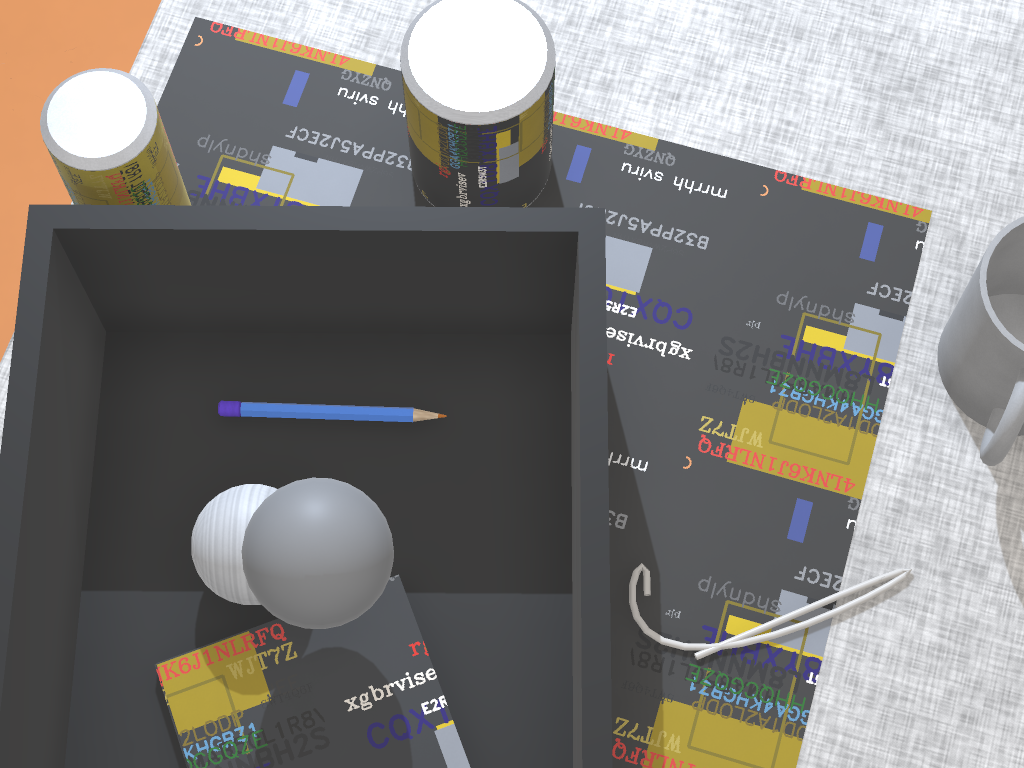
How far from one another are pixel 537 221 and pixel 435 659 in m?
0.214

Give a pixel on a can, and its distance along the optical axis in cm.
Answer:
(479, 102), 87.0 cm

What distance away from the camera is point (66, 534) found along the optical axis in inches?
33.97

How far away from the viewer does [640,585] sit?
35.31 inches

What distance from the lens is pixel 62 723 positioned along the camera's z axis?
857 millimetres

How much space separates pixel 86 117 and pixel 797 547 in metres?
0.392

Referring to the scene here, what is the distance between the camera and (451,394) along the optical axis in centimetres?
93.0

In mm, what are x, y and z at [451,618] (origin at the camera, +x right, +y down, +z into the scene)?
(-29, 112, 888)

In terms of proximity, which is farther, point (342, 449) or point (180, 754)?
point (342, 449)

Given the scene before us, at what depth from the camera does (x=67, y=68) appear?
1.770 m

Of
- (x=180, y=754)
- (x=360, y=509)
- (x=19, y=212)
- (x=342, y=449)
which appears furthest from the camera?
(x=19, y=212)

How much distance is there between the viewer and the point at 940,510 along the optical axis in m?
0.911

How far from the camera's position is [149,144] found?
84.1 centimetres

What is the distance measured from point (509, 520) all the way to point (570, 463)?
0.042m

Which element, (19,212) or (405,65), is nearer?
(405,65)

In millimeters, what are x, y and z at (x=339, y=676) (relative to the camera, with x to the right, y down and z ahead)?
(-80, 137, 867)

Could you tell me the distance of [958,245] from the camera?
965mm

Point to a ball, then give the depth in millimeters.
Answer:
[317,553], 789 millimeters

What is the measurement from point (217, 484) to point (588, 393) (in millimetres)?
213
